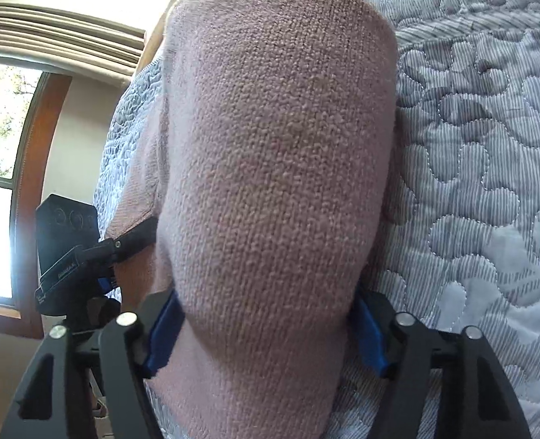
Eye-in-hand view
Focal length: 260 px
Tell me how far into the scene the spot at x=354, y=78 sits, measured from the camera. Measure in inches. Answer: About 3.2 inches.
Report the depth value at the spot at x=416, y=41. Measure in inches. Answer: Around 4.3 inches.
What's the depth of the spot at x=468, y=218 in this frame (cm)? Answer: Somewhere near 8.8 centimetres.
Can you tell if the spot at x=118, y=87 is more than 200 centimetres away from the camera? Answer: no
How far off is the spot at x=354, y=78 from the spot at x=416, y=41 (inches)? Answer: The distance is about 3.4 inches.
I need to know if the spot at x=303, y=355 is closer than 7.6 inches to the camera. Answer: yes
